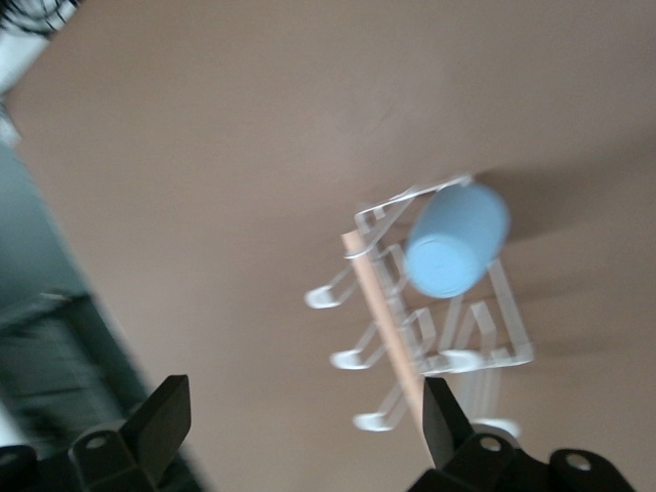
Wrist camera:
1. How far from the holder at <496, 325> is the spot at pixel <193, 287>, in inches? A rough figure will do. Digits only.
18
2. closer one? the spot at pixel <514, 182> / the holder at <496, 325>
spot at pixel <514, 182>
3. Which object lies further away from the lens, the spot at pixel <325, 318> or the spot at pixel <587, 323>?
spot at pixel <325, 318>
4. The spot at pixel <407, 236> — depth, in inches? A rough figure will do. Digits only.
18
